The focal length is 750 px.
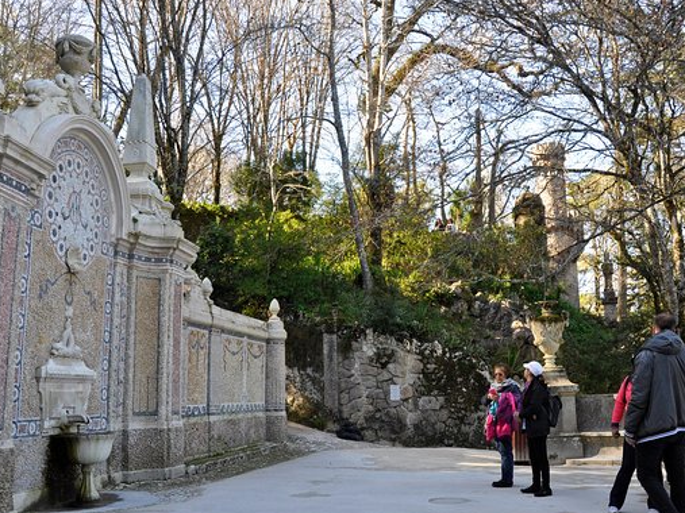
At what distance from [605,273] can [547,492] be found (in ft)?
65.1

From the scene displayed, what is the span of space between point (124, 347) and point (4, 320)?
10.1 feet

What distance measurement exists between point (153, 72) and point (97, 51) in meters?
2.01

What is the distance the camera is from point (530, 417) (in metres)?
7.78

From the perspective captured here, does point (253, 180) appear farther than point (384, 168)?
Yes

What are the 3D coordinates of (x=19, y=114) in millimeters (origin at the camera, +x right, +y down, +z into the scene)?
(-2996, -1323, 7176)

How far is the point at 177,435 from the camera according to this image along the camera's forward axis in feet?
32.7

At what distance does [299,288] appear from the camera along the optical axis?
836 inches

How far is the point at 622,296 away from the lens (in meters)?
27.0

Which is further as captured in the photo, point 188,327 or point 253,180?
point 253,180

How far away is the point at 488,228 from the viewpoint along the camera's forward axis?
12043 millimetres

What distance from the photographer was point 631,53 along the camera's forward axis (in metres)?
10.8

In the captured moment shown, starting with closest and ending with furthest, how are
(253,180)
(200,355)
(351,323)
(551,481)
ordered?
(551,481) < (200,355) < (351,323) < (253,180)

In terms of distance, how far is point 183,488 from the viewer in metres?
8.89

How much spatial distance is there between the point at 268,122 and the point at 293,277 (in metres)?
9.89

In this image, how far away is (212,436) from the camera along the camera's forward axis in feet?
39.1

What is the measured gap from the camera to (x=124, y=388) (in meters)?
9.28

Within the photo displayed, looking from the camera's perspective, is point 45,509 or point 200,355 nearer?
point 45,509

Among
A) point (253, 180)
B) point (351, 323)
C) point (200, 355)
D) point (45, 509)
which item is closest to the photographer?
point (45, 509)

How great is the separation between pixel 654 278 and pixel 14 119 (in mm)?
12658

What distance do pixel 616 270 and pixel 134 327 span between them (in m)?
26.3

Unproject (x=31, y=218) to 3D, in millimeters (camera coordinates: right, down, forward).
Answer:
(-2964, -365, 7349)

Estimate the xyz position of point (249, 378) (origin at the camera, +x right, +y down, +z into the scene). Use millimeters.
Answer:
(-1743, 2296, 14131)
